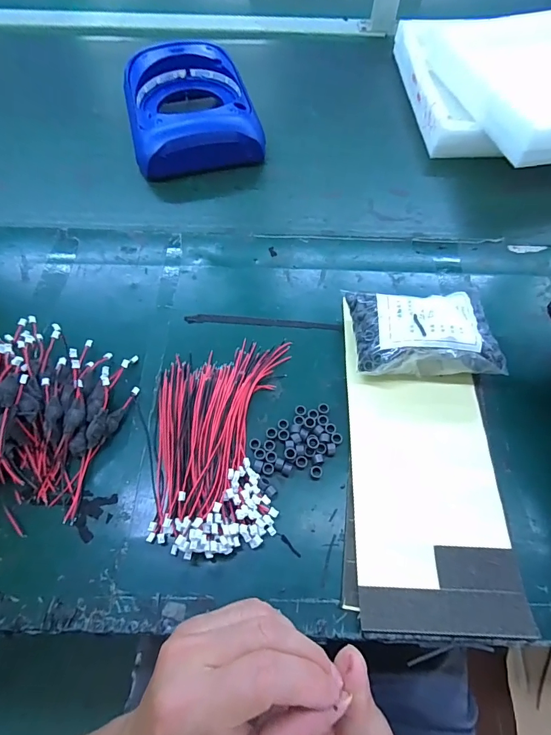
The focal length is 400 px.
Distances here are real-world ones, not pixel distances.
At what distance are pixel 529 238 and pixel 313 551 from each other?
43.9cm

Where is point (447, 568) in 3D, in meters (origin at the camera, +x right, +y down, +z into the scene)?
(0.130, 0.152, 0.305)

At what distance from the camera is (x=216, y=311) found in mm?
424

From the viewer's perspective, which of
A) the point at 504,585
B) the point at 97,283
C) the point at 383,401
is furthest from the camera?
the point at 97,283

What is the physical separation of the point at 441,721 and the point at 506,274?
0.45 meters

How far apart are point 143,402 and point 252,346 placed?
0.380 feet

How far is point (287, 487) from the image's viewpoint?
0.34 metres

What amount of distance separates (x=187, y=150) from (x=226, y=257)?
0.498 feet

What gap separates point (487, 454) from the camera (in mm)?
349

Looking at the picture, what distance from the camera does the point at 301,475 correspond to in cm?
34.5

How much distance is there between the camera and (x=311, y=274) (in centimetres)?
45.0

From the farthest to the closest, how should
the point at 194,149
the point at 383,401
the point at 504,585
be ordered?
1. the point at 194,149
2. the point at 383,401
3. the point at 504,585

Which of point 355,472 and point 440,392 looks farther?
point 440,392

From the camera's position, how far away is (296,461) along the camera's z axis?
34.3cm

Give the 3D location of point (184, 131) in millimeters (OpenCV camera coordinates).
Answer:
(-112, -291, 495)

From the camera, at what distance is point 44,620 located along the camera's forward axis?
0.29 metres

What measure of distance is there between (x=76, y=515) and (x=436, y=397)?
12.91 inches

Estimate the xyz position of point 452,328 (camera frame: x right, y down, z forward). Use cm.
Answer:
(15.4, -3.3, 34.9)

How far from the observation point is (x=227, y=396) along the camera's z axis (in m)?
0.37

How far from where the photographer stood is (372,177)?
0.54 m

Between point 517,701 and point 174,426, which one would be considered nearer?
point 174,426

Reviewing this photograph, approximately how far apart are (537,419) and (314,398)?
0.20 m

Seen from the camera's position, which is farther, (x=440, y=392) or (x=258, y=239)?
(x=258, y=239)
